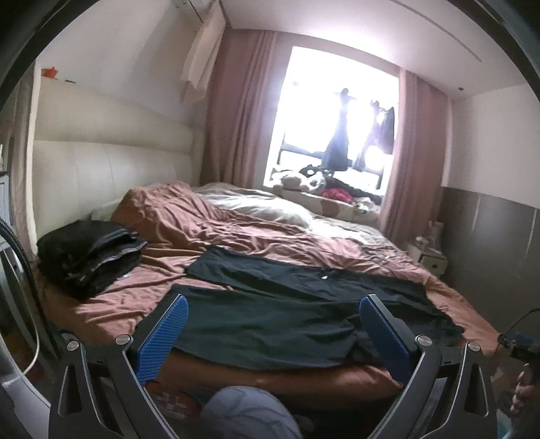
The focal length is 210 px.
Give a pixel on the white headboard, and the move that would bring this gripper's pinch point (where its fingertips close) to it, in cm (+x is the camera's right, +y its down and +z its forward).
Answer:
[101,168], offset (-76.1, -32.7, 52.4)

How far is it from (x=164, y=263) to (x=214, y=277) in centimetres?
16.9

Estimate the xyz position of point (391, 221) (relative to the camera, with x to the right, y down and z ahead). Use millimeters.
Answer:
(1150, -118, 1743)

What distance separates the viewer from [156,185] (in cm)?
95.0

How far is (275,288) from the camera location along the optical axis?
593 millimetres

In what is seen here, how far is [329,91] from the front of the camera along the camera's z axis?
6.598 ft

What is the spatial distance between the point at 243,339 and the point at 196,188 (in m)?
1.39

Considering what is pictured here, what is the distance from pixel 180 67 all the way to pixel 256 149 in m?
0.95

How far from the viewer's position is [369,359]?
13.09 inches

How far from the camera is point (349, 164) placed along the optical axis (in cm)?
219.0

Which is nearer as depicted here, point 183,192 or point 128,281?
point 128,281

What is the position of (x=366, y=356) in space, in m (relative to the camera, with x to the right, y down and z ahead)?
(0.197, 0.254, 0.343)

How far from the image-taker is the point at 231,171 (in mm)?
1667

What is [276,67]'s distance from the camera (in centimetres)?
139.8

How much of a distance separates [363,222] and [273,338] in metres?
1.76

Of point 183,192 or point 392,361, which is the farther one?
point 183,192

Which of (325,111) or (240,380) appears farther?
(325,111)

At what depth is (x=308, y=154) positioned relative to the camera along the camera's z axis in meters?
2.37
